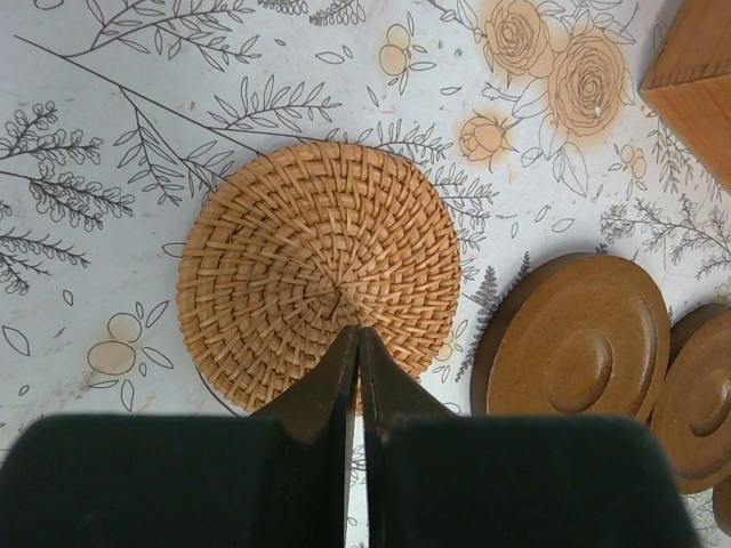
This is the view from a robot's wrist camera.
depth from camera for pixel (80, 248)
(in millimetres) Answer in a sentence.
Measured from the camera, pixel (80, 248) is 124 millimetres away.
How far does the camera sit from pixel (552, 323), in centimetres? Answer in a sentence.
Pixel (552, 323) appears at a camera distance of 18.7 centimetres.
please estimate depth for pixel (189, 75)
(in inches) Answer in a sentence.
From the lens, pixel (189, 75) is about 4.9 inches away.
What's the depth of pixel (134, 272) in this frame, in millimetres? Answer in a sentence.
Pixel (134, 272) is at a depth of 130 millimetres.
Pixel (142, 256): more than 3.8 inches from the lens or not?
Yes.
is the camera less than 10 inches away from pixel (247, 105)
Yes.
